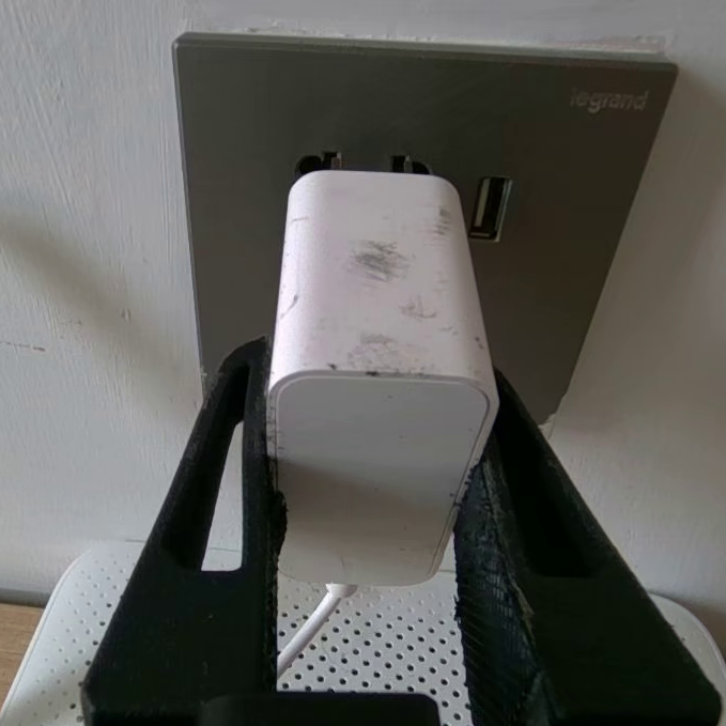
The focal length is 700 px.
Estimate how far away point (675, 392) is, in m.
0.153
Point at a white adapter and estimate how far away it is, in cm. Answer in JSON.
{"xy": [383, 374], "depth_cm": 8.7}
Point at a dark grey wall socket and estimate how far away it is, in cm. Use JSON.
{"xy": [573, 213], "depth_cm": 12.5}
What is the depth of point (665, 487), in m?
0.170
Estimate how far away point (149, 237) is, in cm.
14.9
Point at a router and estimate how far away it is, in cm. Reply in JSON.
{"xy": [40, 662], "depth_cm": 19.1}
